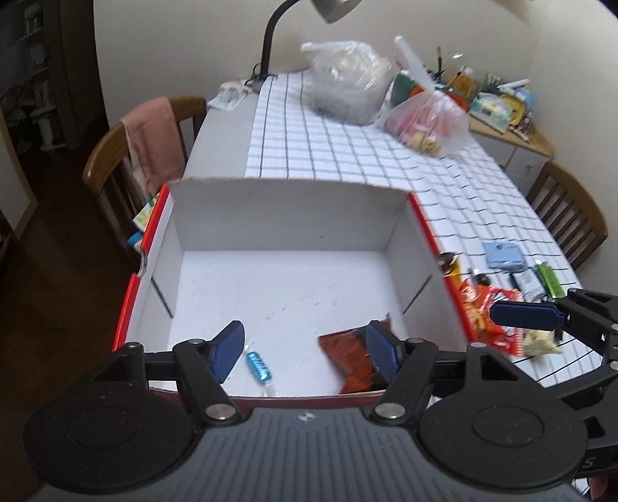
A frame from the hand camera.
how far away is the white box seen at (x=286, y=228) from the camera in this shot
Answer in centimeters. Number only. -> 34.7
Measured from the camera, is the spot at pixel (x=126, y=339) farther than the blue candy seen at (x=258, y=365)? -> No.
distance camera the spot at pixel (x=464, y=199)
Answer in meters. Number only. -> 0.524
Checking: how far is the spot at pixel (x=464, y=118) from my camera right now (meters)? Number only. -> 0.550
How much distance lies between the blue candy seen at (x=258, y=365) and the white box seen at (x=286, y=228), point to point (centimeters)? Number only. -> 16.4
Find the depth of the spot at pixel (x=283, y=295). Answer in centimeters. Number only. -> 33.3
